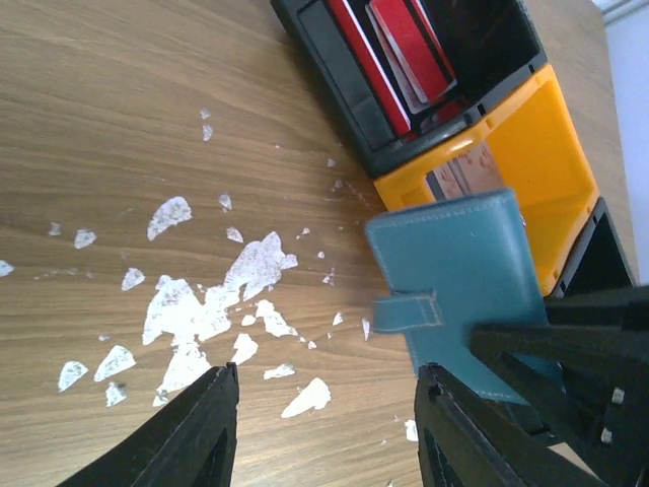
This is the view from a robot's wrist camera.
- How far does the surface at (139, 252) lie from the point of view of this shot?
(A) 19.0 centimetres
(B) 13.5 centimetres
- A
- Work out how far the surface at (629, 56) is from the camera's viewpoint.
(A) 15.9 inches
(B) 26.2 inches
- B
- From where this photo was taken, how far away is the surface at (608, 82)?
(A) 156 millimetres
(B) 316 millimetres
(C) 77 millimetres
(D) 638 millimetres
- D
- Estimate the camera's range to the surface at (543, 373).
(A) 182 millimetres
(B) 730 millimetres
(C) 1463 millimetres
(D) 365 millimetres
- A
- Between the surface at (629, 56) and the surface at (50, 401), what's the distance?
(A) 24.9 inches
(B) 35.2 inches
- B
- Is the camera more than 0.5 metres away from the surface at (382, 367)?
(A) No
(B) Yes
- A
